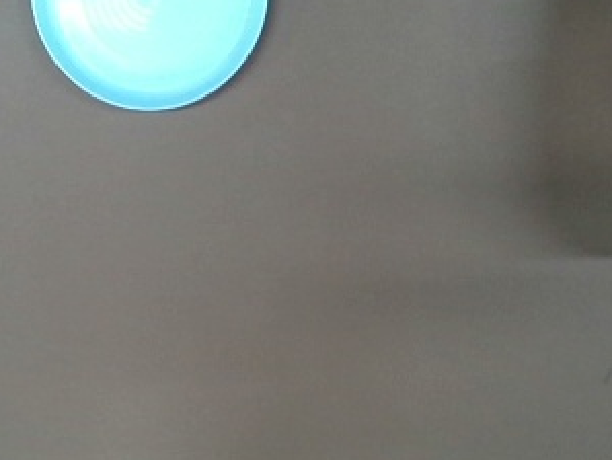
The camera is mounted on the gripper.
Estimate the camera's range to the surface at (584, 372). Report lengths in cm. 72 centimetres.
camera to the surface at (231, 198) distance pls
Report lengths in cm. 66 centimetres.
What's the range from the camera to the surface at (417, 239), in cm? 68 centimetres.
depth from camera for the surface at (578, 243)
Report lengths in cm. 69 centimetres.
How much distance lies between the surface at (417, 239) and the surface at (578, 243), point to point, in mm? 133 millimetres.
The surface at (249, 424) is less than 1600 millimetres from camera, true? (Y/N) Y.
